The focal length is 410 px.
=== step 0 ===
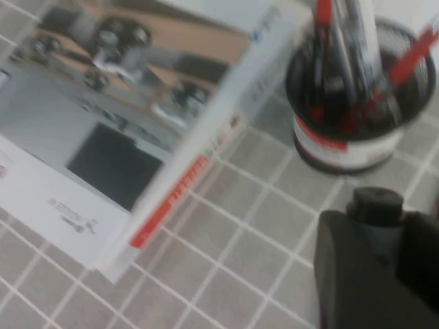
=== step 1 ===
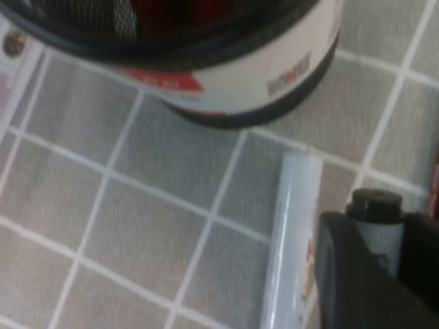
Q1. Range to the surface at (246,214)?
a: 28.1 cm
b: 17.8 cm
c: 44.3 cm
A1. b

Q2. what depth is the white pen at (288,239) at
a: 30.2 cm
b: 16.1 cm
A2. b

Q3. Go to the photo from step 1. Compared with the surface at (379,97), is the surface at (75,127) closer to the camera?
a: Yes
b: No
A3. b

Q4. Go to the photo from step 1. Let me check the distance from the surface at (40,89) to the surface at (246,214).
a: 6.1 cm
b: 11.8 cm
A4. b

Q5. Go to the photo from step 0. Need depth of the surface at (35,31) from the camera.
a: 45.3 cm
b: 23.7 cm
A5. a

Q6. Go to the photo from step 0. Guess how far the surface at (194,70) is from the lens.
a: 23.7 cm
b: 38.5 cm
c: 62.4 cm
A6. b

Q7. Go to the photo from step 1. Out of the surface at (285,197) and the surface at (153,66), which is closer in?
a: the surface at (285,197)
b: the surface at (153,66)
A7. b

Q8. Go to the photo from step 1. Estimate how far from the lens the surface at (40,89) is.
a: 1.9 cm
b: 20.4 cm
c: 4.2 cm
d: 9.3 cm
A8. b

